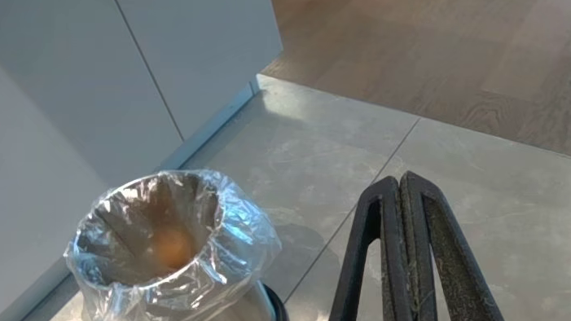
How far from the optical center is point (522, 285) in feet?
2.60

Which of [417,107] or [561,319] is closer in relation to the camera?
[561,319]

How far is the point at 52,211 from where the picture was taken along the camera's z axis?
90.9 cm

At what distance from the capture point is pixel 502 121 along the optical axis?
107.5cm

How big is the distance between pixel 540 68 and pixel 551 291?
605 millimetres

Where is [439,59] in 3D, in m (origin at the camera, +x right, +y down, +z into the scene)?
(0.377, -0.246, 1.271)

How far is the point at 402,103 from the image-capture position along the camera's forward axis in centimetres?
118.0

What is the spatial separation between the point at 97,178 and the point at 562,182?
2.754ft

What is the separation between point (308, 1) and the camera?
1.60m

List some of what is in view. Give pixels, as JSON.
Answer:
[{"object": "bin", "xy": [176, 261]}]

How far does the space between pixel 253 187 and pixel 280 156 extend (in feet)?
0.33

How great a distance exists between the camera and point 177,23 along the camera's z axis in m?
1.00

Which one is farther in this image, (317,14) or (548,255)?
(317,14)

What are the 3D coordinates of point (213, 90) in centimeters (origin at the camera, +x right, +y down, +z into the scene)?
(-13.9, -13.8, 110.5)

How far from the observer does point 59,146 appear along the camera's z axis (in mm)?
887

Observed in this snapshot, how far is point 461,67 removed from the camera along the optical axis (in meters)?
1.23

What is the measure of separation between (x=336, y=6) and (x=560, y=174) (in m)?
0.84

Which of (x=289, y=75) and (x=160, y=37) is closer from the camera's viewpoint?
(x=160, y=37)
